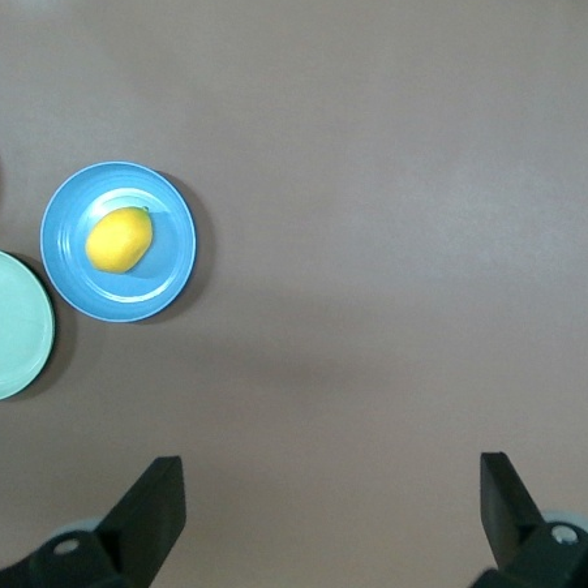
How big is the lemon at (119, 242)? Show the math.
True span ≈ 7.7 cm
Endpoints: (119, 209), (119, 273)
Apparent span = 273 - 209 = 64 px
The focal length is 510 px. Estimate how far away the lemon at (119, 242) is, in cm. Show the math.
Distance from the camera = focal length × true span / apparent span = 510 × 7.7 / 64 = 61.4 cm
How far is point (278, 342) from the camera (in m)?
0.644
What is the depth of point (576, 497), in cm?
63.0
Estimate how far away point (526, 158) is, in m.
0.608
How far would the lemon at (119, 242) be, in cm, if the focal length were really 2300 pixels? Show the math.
Distance from the camera = focal length × true span / apparent span = 2300 × 7.7 / 64 = 276.7 cm
